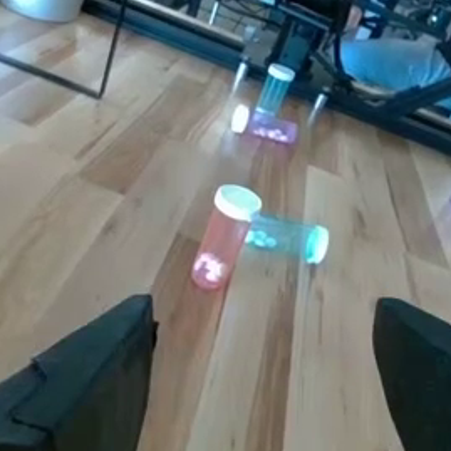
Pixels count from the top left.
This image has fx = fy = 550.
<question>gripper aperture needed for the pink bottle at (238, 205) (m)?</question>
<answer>0.023 metres.</answer>
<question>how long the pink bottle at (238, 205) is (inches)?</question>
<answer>2.6 inches.</answer>
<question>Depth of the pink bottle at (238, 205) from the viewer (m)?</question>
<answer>0.302 metres.</answer>
